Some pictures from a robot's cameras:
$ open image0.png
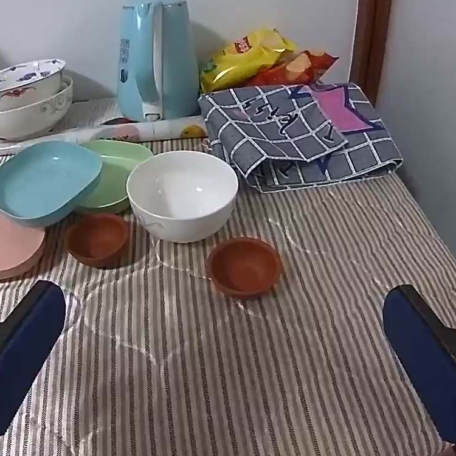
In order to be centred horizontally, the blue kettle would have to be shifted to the right.
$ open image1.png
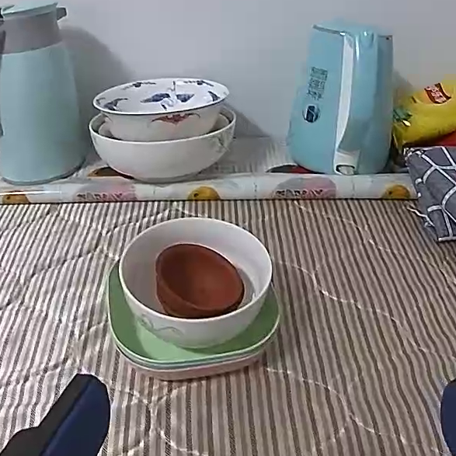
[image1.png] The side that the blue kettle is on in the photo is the right.
